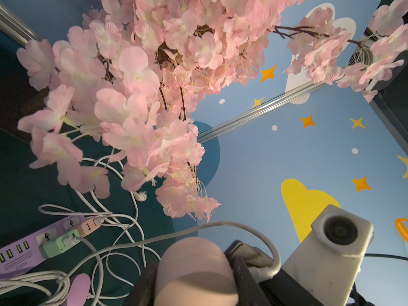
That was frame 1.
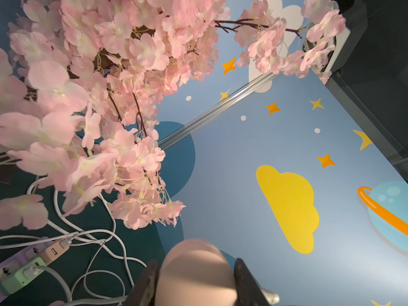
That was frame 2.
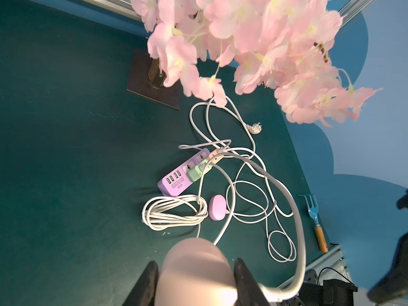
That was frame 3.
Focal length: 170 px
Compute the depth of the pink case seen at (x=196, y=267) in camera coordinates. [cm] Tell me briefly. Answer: Somewhere near 7.3 centimeters.
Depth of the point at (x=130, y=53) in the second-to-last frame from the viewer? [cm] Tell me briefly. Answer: Somewhere near 26.5 centimeters.
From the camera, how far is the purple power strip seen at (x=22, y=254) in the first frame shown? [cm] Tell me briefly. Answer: Maybe 24.0 centimeters.
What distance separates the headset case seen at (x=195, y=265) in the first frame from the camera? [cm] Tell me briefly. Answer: 7.3 centimeters or so.
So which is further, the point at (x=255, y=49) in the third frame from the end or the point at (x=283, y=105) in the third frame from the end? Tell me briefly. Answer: The point at (x=283, y=105) in the third frame from the end is further away.
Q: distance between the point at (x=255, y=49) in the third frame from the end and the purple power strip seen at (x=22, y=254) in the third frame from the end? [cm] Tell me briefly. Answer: Roughly 55.0 centimeters.
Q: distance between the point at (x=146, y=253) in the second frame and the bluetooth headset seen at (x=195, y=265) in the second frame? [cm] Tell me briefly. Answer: roughly 65.4 centimeters
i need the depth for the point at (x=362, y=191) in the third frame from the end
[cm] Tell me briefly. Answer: It's 64.4 centimeters away.
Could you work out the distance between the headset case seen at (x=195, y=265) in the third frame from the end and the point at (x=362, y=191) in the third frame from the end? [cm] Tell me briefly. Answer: The distance is about 81.5 centimeters.
